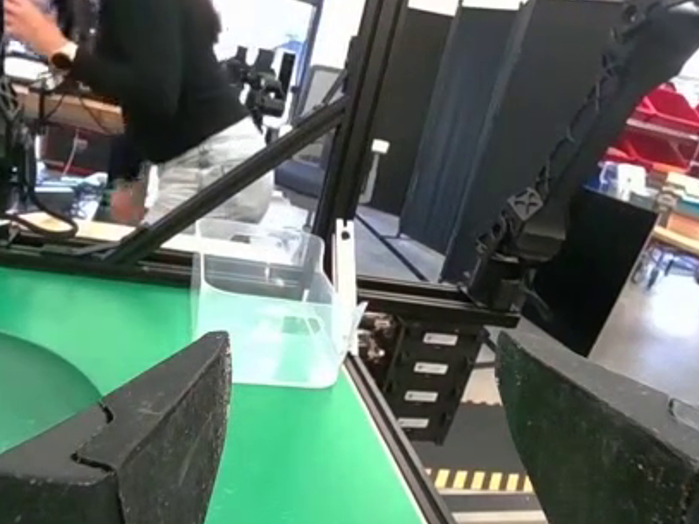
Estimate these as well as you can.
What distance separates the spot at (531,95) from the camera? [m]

2.893 metres

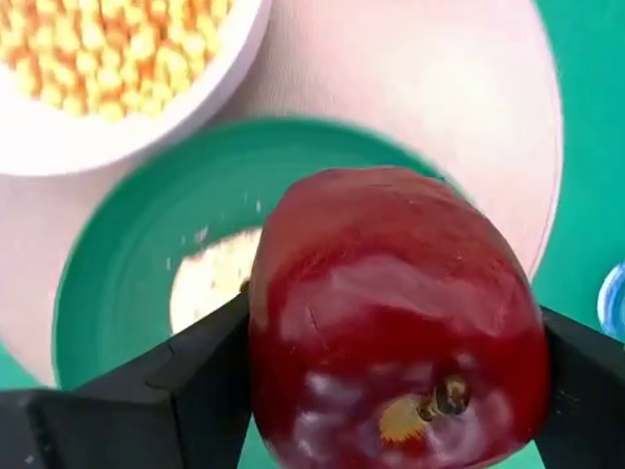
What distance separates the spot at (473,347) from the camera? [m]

0.071 metres

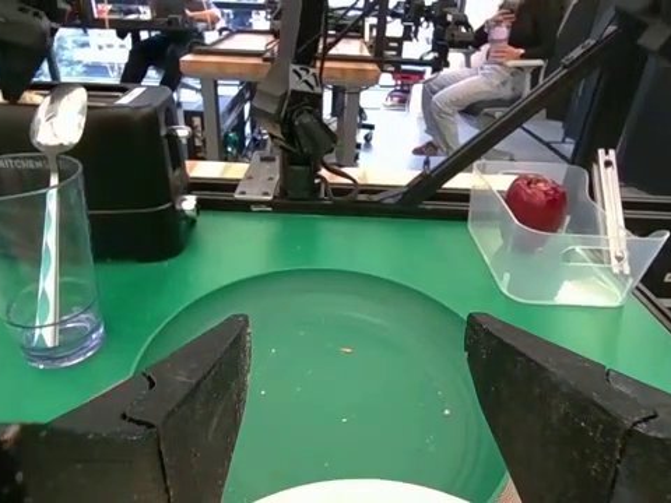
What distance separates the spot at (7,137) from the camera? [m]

0.397 metres

